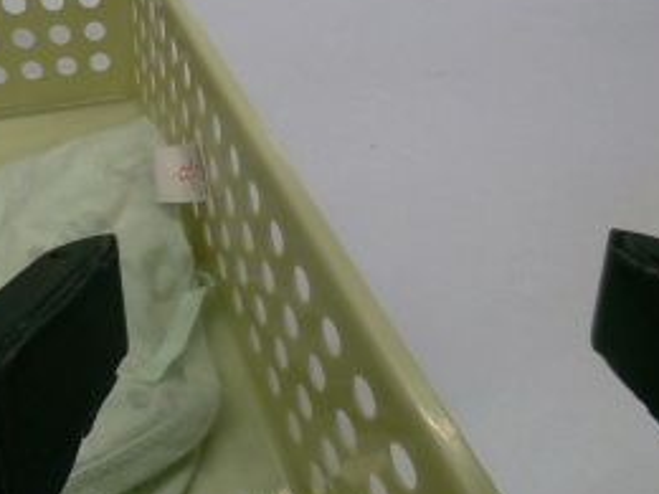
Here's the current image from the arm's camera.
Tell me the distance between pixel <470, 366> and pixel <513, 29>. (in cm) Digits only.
27.7
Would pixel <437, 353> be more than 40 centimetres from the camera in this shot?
No
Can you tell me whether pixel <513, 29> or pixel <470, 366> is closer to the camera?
pixel <470, 366>
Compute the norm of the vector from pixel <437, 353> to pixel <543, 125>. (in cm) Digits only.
17.2
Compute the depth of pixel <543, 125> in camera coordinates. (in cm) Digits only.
31.3
